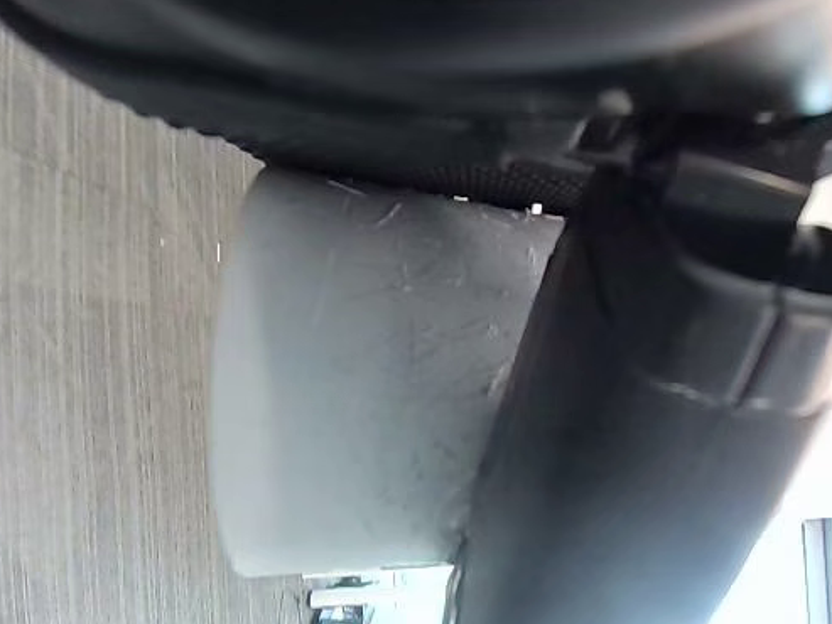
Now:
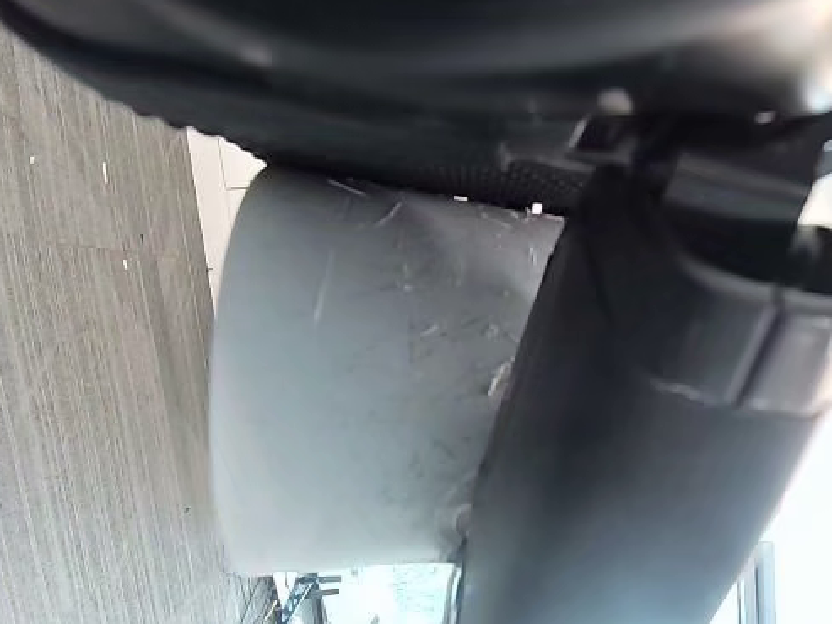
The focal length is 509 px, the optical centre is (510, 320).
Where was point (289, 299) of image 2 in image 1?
moved
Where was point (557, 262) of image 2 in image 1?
on the gripper
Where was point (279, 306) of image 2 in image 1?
moved
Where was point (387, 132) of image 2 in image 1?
on the gripper
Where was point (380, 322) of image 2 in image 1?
moved
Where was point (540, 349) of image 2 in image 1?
on the gripper
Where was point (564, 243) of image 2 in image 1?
on the gripper
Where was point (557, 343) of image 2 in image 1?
on the gripper
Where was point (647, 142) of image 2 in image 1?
on the gripper
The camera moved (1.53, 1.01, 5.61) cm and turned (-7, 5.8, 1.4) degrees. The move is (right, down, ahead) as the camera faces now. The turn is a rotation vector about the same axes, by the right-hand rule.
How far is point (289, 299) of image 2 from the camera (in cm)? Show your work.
Match in image 1: it moved, so can't triangulate
Depth by eye ≈ 8.2 cm
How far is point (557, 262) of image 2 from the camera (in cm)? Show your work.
Match in image 1: it moves with the camera, so can't triangulate
Depth by eye ≈ 6.2 cm
